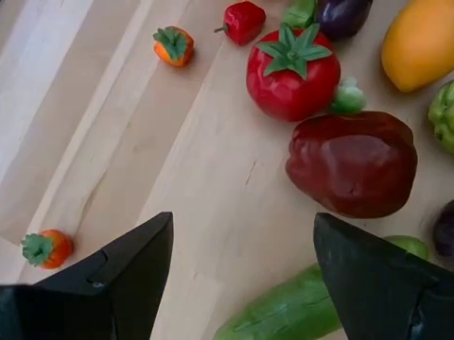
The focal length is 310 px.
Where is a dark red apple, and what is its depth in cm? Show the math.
Location: (353, 161)
Opposite edges: (286, 164), (416, 164)
Size in the image = 416 − 286 = 130 px
Real size ≈ 8.2 cm
Depth = focal length × real size ÷ size in the image = 310 × 8.2 ÷ 130 = 19.6 cm
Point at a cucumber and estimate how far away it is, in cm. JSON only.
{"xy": [286, 307], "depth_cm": 21.8}
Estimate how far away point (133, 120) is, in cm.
28.7
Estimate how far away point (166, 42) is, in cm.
26.1
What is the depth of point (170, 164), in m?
0.277
